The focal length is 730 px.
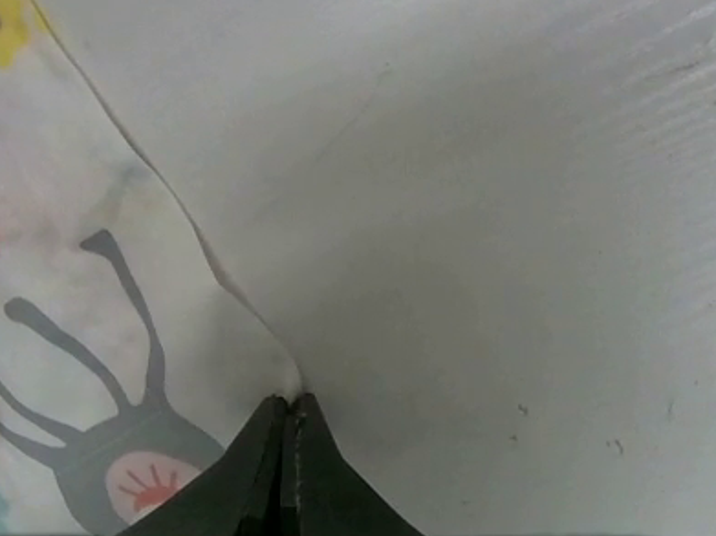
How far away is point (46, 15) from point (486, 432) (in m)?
0.108

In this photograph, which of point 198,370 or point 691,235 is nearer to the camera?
point 691,235

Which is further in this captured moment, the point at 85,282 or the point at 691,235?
the point at 85,282

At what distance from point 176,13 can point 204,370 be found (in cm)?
6.5

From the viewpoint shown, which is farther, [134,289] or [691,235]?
[134,289]

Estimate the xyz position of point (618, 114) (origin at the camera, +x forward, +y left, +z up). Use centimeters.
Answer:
(11.3, -3.9, 2.3)

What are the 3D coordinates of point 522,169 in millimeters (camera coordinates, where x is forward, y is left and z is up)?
(118, -26, 16)

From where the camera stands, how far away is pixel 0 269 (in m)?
0.142

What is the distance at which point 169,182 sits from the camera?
13.0 cm

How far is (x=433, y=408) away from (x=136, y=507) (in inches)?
2.90

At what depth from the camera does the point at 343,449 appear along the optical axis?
0.143 m

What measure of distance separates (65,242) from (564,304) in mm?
92

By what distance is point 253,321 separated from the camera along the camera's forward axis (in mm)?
136

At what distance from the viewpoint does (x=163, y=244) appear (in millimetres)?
133

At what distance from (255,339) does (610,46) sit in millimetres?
77

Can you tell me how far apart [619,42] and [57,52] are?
9.2 centimetres

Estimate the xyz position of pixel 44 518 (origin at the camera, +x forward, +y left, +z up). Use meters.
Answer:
(0.165, 0.075, -0.060)

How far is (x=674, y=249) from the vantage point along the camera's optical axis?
11.8 cm

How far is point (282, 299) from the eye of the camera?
134mm

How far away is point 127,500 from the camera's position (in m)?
0.158

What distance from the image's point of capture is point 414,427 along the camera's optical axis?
0.138 meters
